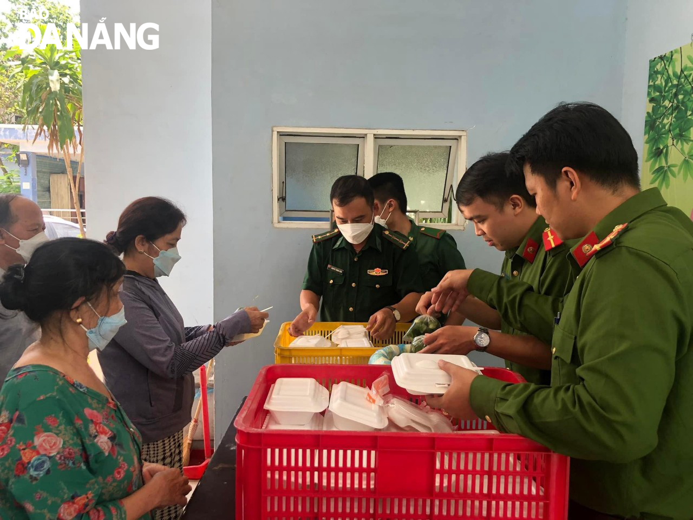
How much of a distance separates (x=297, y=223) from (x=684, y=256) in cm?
229

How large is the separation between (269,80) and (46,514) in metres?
2.44

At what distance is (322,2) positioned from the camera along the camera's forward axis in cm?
268

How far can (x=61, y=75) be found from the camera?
166 inches

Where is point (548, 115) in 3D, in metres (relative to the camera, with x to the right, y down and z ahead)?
(0.43, -0.30, 0.94)

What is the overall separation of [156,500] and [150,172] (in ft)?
10.3

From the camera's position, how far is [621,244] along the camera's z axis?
0.77m

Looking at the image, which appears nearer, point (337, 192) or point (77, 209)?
point (337, 192)

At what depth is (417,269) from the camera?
2.35 m

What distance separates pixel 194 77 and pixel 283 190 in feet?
4.84

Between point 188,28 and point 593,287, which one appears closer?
point 593,287

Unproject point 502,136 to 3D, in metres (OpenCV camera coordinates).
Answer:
(0.99, -0.79, 2.83)

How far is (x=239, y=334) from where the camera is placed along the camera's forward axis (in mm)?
1813

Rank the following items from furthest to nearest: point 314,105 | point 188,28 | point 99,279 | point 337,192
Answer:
1. point 188,28
2. point 314,105
3. point 337,192
4. point 99,279

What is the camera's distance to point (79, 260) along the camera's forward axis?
1066 millimetres

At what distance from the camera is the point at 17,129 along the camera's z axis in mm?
4750

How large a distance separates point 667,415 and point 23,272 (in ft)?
4.50

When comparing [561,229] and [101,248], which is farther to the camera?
[101,248]

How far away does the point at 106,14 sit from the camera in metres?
3.43

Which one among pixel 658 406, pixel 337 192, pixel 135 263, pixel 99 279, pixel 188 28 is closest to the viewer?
pixel 658 406

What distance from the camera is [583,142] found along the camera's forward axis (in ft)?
2.80

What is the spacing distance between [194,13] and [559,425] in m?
3.87

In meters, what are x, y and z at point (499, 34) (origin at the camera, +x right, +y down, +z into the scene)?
(0.95, -1.39, 2.75)
